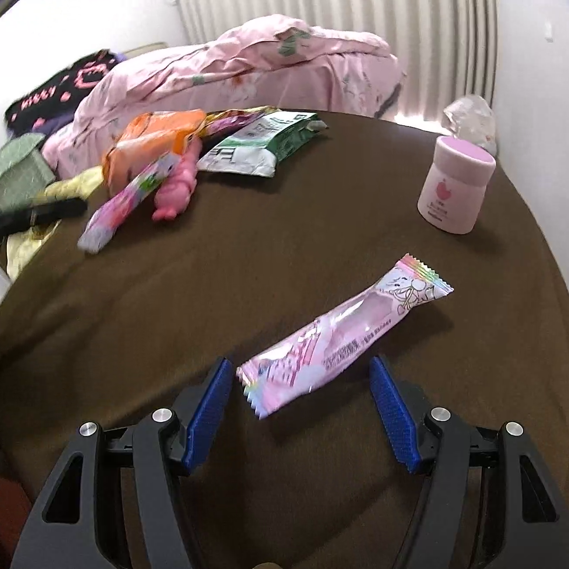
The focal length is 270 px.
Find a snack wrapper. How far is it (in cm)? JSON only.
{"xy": [303, 362], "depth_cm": 10.8}
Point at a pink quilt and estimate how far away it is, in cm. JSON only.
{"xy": [320, 82], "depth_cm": 41.3}
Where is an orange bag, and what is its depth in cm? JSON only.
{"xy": [150, 135], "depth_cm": 19.8}
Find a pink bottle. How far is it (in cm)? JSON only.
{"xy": [461, 170], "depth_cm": 15.0}
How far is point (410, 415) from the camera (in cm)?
7.6
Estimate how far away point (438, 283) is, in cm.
13.1
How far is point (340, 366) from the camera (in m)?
0.108
